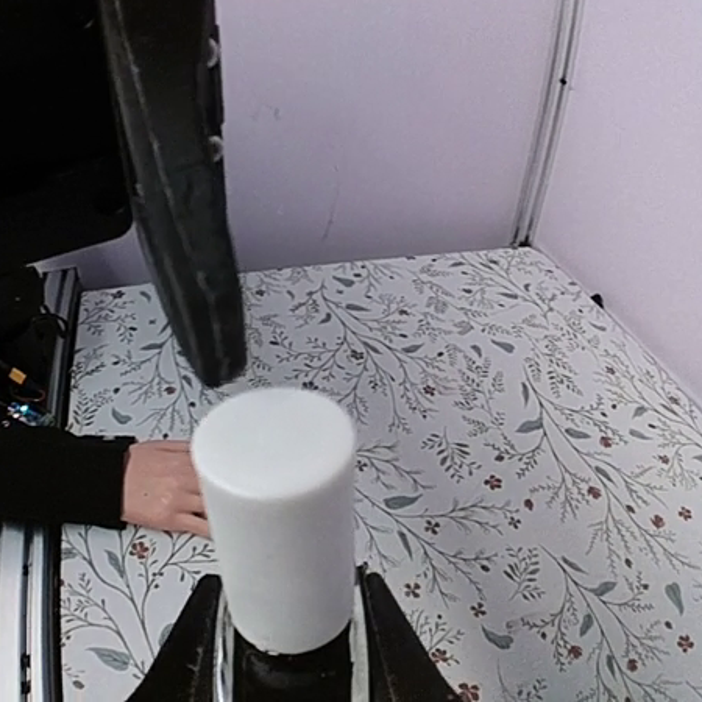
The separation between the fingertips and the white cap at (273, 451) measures 6.3 centimeters.
